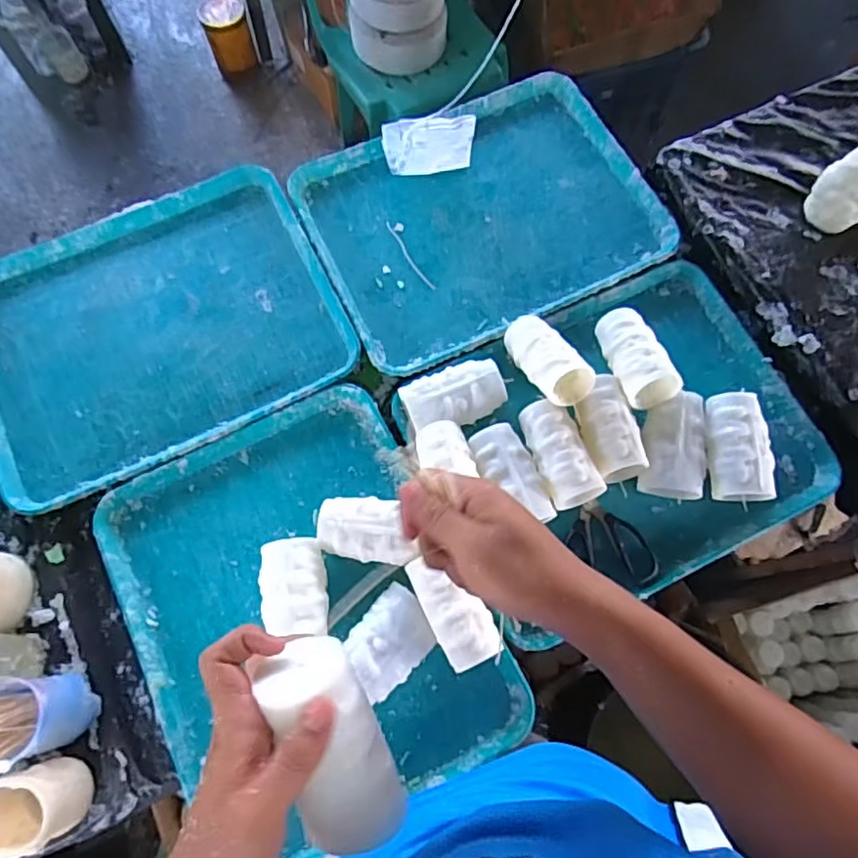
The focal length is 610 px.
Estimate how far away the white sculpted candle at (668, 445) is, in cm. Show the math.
Edge pixels: (682, 391), (672, 499)
Real span ≈ 12.5 cm
Span in the image = √((682 − 672)² + (499 − 391)²) = 108 px
Distance from the camera = focal length × real span / span in the image = 610 × 12.5 / 108 = 70.6 cm
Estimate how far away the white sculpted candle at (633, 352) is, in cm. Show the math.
Edge pixels: (610, 310), (663, 403)
Real span ≈ 12.4 cm
Span in the image = √((663 − 610)² + (403 − 310)²) = 107 px
Distance from the camera = focal length × real span / span in the image = 610 × 12.4 / 107 = 70.7 cm
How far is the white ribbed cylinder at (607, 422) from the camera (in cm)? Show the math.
Edge pixels: (596, 376), (641, 473)
Real span ≈ 12.2 cm
Span in the image = √((641 − 596)² + (473 − 376)²) = 107 px
Distance from the camera = focal length × real span / span in the image = 610 × 12.2 / 107 = 69.6 cm
